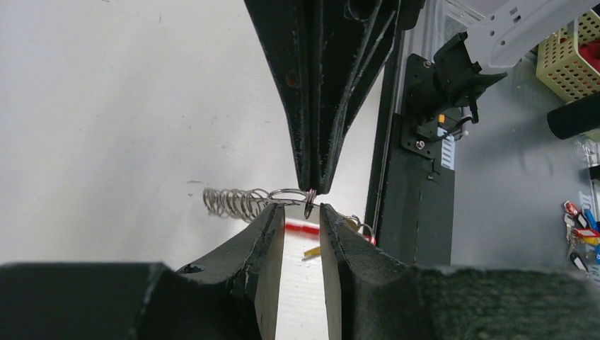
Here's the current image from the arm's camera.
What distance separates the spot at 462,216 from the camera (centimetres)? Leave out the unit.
51.6
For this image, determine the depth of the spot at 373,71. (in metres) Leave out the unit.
0.138
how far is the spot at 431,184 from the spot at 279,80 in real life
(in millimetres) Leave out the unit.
454
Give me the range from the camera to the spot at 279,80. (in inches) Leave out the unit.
4.5
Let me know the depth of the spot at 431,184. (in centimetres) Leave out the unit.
50.7
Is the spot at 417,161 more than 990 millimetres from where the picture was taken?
No
